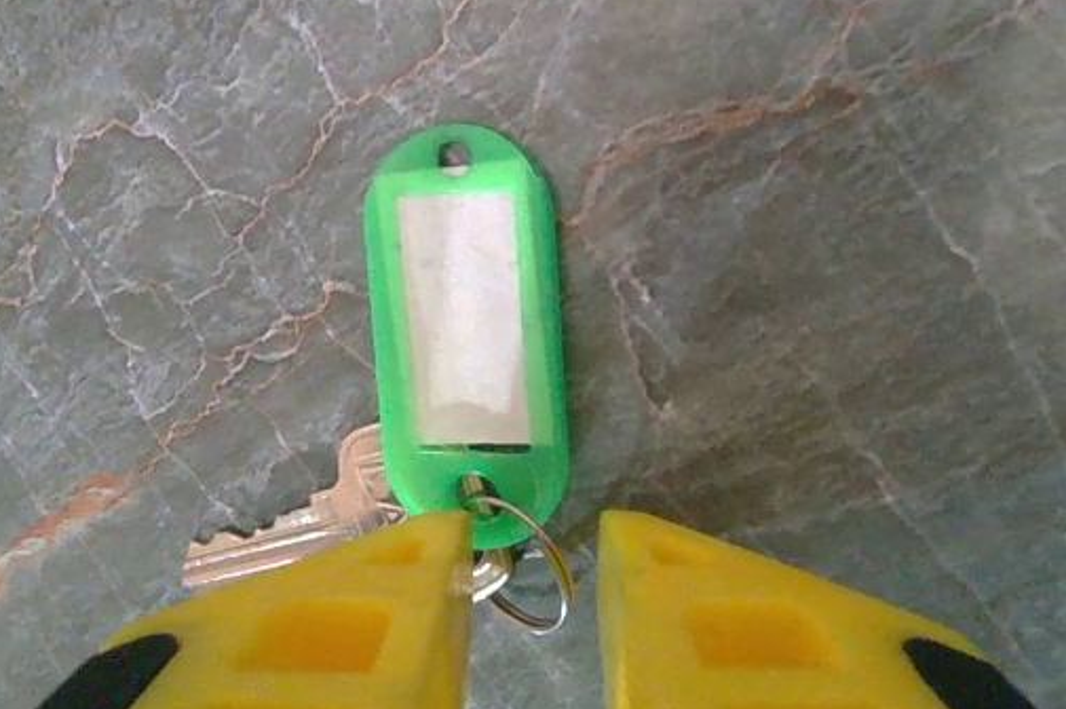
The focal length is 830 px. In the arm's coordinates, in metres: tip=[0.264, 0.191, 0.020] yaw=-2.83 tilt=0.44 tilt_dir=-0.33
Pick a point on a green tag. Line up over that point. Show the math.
Green tag: pixel (459, 214)
Spot straight below the gripper: (545, 539)
Error right in the image ≈ -0.011 m
Error up in the image ≈ 0.037 m
Image right, in the arm's axes = (cos(yaw), sin(yaw)) = (cos(-2.83), sin(-2.83)) = (-0.952, -0.307)
Image up, in the arm's axes = (-sin(yaw), cos(yaw)) = (0.307, -0.952)
Move = error right × image right + error up × image up = -0.011 × (-0.952, -0.307) + 0.037 × (0.307, -0.952) = (0.022, -0.032) m
New position = tip + move = (0.264, 0.191) + (0.022, -0.032) = (0.286, 0.159) m
Length of the move = √(0.022² + (-0.032)²) = 0.039 m
Lined up already (within 0.02 m)? 0.039 ≥ 0.02, so no
